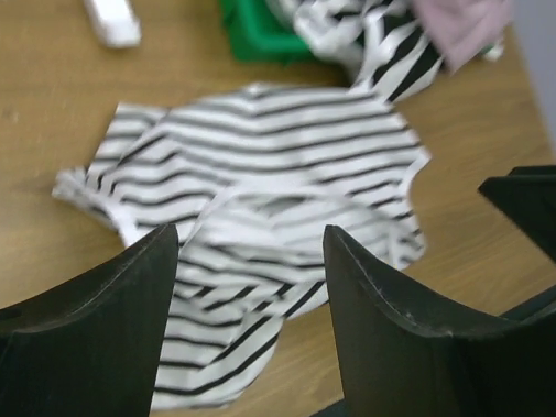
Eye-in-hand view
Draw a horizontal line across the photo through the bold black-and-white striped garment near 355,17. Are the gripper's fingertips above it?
No.
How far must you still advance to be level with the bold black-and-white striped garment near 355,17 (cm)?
30.7 cm forward.
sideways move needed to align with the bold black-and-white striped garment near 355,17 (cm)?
For the bold black-and-white striped garment near 355,17: 9.1 cm to the right.
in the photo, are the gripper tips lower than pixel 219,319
No.
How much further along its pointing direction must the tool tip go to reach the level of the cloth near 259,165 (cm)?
18.1 cm or so.
